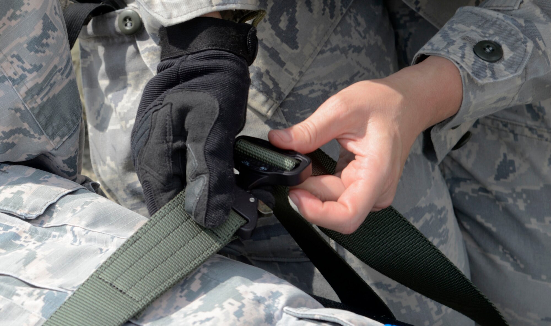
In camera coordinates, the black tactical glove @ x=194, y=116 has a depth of 478 millimeters.
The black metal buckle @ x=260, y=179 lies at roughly 485 millimeters from the camera.
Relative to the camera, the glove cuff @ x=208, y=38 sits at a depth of 526 millimeters.
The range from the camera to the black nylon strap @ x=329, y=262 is 558 millimeters.
